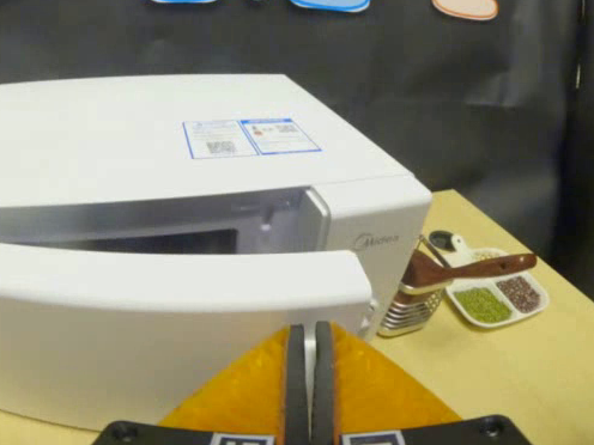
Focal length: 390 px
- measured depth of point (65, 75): 44 centimeters
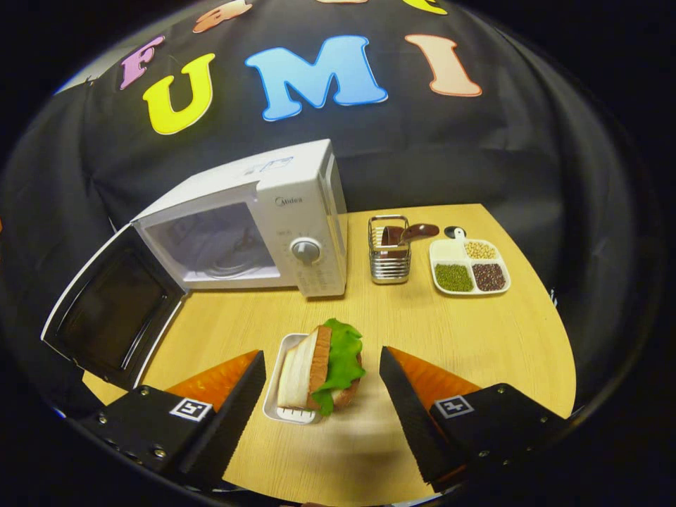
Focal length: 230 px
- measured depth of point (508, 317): 28 centimeters
